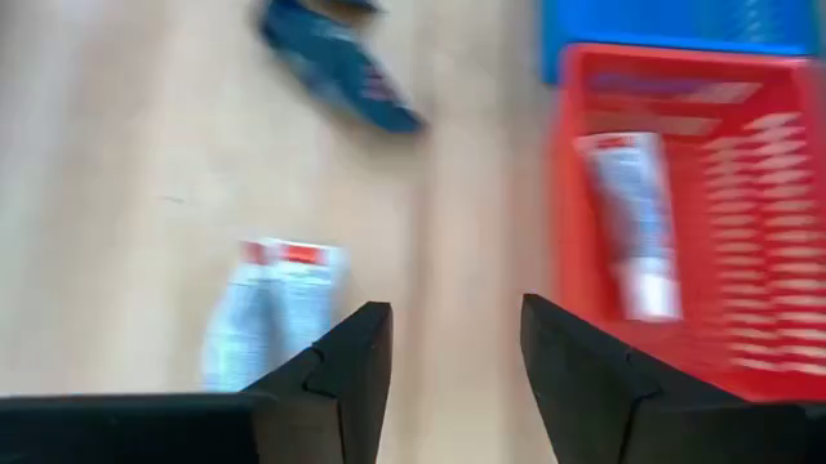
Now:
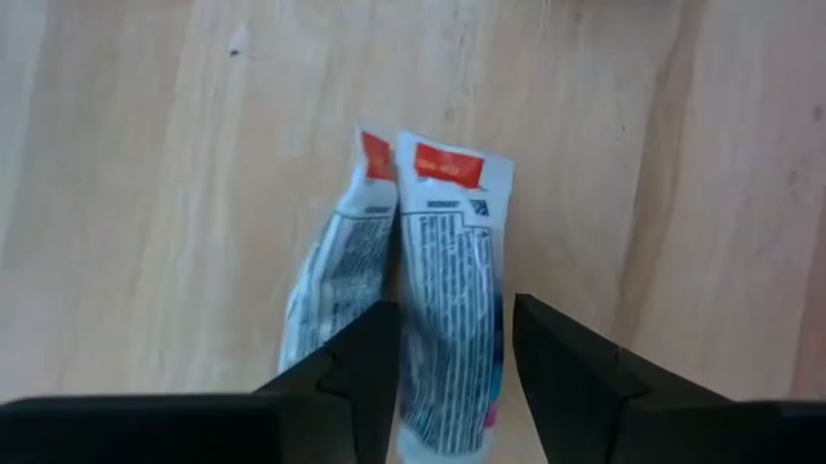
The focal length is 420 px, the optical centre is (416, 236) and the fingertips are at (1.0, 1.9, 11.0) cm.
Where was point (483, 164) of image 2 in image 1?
[320, 251]
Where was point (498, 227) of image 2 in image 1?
[333, 284]
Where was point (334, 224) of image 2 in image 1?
[234, 290]
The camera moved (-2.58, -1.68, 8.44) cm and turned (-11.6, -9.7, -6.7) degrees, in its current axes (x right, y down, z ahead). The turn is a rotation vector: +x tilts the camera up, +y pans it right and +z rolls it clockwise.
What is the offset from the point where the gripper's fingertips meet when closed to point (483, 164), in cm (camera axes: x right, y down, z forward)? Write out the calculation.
In image 1: (320, 251)
Lens distortion: small
Without the rotation = (320, 251) rotated by (11.6, 9.7, 6.7) degrees = (396, 159)
Disparity in x = 396 - 483 = -87 px
Pixels from centre = 396 - 416 = -20 px
Depth = (focal length · move right - pixels from centre · move ahead) / disparity = (420 · (-2.58) - (-20) · 8.44) / (-87) = (-1083.6 - (-168.8)) / (-87) = -914.8 / (-87) = 10.5 cm
Right of the camera = (x - centre x) · depth / focal length = (483 - 416) · 10.5 / 420 = 1.7 cm
Down from the camera = (y - centre y) · depth / focal length = (164 - 236) · 10.5 / 420 = -1.8 cm
From the fingertips = (right, down, depth) - fingertips = (1.7, -1.8, 10.5) - (1.0, 1.9, 11.0) = (0.7, -3.7, -0.5) cm
Between the fingers? no
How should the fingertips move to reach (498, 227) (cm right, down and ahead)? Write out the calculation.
In image 1: (333, 284)
Lens distortion: small
Without the rotation = (333, 284) rotated by (11.6, 9.7, 6.7) degrees = (405, 193)
Disparity in x = 405 - 498 = -93 px
Pixels from centre = 405 - 416 = -11 px
Depth = (focal length · move right - pixels from centre · move ahead) / disparity = (420 · (-2.58) - (-11) · 8.44) / (-93) = (-1083.6 - (-92.84)) / (-93) = -990.76 / (-93) = 10.7 cm
Right of the camera = (x - centre x) · depth / focal length = (498 - 416) · 10.7 / 420 = 2.1 cm
Down from the camera = (y - centre y) · depth / focal length = (227 - 236) · 10.7 / 420 = -0.2 cm
From the fingertips = (right, down, depth) - fingertips = (2.1, -0.2, 10.7) - (1.0, 1.9, 11.0) = (1.1, -2.1, -0.3) cm
Between the fingers? no
